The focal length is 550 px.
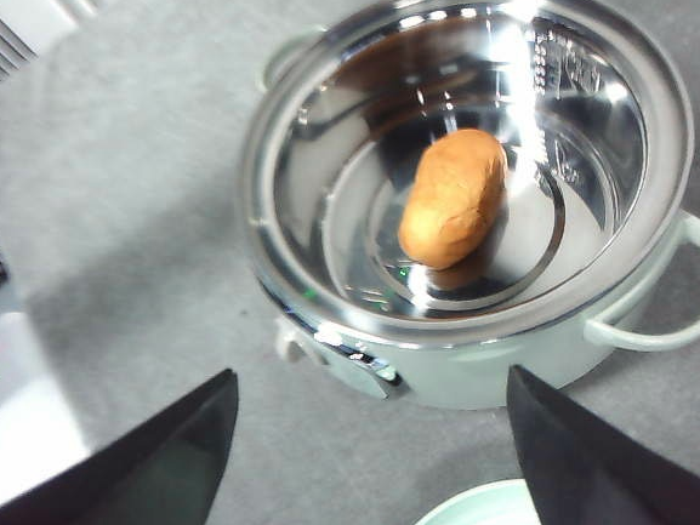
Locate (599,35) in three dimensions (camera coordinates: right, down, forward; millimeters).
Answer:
(137, -125, 296)

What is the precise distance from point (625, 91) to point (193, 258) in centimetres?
34.8

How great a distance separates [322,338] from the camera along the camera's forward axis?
0.914 ft

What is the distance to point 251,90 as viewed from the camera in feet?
1.794

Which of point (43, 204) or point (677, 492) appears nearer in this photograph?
point (677, 492)

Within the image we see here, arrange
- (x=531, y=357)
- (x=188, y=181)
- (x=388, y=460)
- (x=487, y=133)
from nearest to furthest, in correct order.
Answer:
(x=531, y=357) < (x=487, y=133) < (x=388, y=460) < (x=188, y=181)

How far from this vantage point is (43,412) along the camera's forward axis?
0.448m

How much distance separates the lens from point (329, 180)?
39.5cm

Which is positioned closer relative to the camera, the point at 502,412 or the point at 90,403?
the point at 502,412

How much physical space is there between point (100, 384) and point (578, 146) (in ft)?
1.297

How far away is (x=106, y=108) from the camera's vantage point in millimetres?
597

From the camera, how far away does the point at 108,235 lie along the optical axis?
0.515 metres

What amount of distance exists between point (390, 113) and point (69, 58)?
1.517 ft

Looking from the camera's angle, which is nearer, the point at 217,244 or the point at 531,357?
the point at 531,357

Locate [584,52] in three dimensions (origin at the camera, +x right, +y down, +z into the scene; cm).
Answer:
(13.4, -12.0, 30.8)

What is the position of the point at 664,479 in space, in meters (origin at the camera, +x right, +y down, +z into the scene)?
(0.045, 0.031, 0.077)

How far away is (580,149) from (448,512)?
0.233 m

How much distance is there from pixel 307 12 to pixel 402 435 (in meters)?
0.440

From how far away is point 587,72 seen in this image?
31.2 centimetres

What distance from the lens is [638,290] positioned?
0.241m

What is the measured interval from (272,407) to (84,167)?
0.336 metres

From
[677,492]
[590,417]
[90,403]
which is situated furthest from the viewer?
[90,403]

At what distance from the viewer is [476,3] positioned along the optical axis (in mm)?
328
